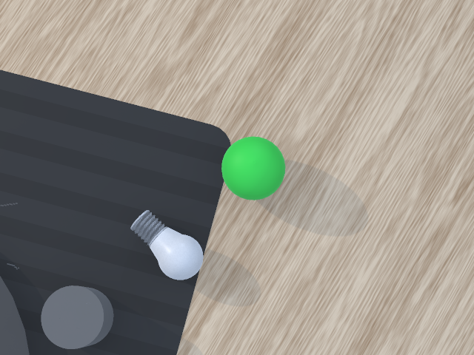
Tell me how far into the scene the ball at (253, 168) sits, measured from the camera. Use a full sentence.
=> The camera sees the ball at (253, 168) at a depth of 47 cm.
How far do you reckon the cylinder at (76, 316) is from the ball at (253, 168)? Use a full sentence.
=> The real-world distance between the cylinder at (76, 316) and the ball at (253, 168) is approximately 14 cm.
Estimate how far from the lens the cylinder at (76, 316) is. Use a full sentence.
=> The cylinder at (76, 316) appears at a camera distance of 45 cm.
